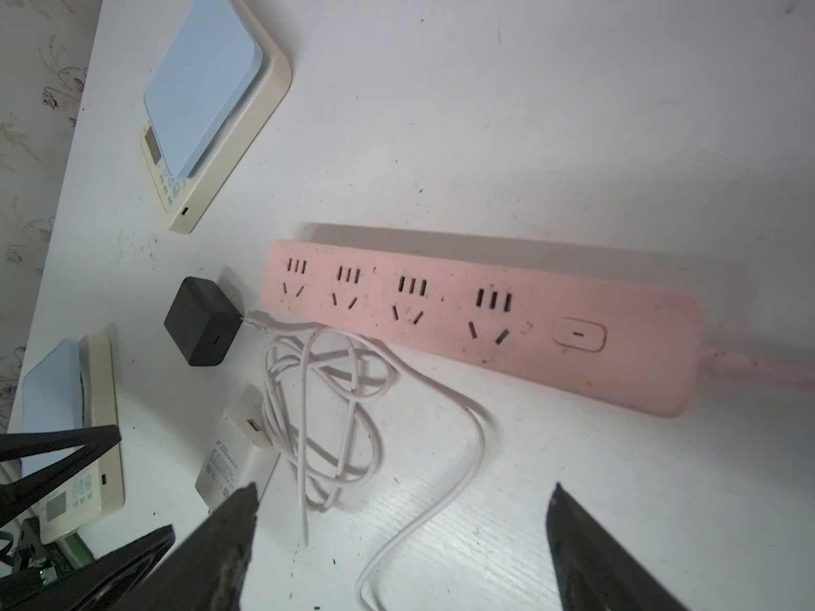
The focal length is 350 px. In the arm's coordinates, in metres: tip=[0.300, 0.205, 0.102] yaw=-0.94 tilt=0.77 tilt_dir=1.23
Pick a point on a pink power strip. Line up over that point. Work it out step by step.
Pink power strip: at (482, 319)
Where the gripper would land: (489, 444)
Error right in the picture ~ 0.005 m
Error up in the picture ~ 0.057 m
Picture right, in the arm's axes = (cos(yaw), sin(yaw)) = (cos(-0.94), sin(-0.94)) = (0.590, -0.808)
Picture up, in the arm's axes = (-sin(yaw), cos(yaw)) = (0.808, 0.590)
Move = error right * picture right + error up * picture up = 0.005 * (0.590, -0.808) + 0.057 * (0.808, 0.590) = (0.049, 0.030) m
Target = tip + move = (0.300, 0.205) + (0.049, 0.030) = (0.349, 0.235) m
Distance to move = sqrt(0.049**2 + 0.030**2) = 0.057 m
Already lined up (within 0.02 m)? 0.057 >= 0.02, so no
